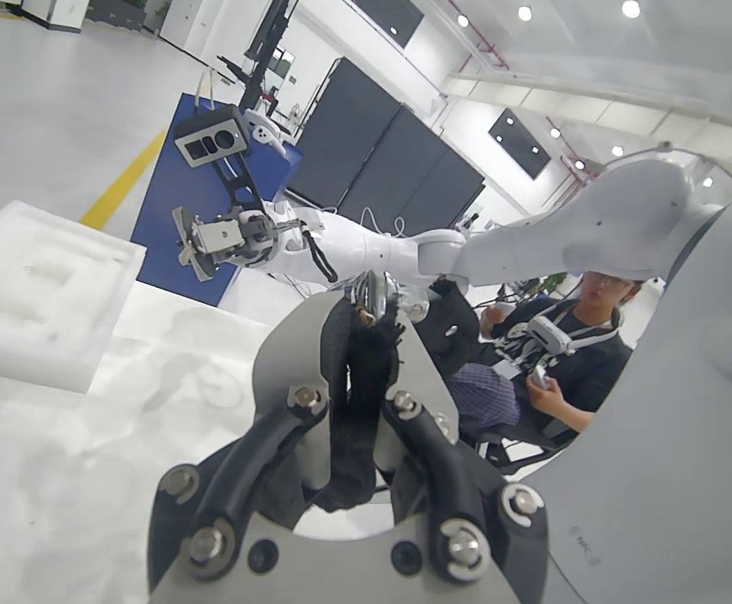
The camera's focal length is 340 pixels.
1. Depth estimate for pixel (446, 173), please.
3.94 metres
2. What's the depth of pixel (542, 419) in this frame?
1.10 metres
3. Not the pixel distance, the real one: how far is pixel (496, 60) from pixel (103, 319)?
8.50 metres
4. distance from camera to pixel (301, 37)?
5.92 metres
